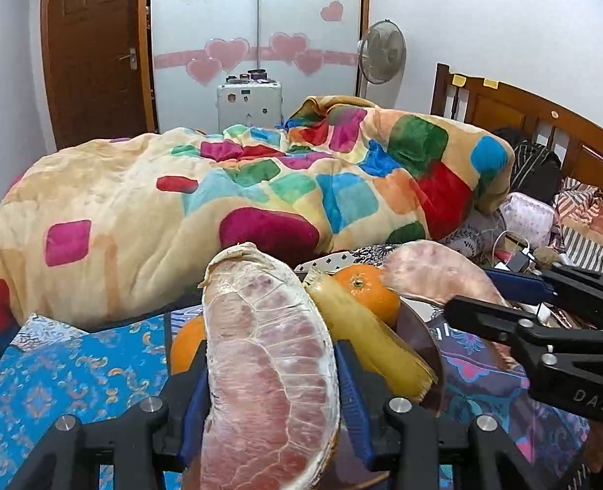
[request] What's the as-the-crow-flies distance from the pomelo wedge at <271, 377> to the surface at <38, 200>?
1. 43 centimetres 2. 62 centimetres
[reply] 2
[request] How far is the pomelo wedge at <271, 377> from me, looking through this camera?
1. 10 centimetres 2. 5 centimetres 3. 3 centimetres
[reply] 1
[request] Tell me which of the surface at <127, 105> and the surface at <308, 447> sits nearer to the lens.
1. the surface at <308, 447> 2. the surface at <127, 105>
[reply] 1
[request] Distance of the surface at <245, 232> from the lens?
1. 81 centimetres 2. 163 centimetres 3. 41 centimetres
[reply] 3
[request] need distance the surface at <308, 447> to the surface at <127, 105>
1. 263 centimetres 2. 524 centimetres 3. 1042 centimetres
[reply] 1
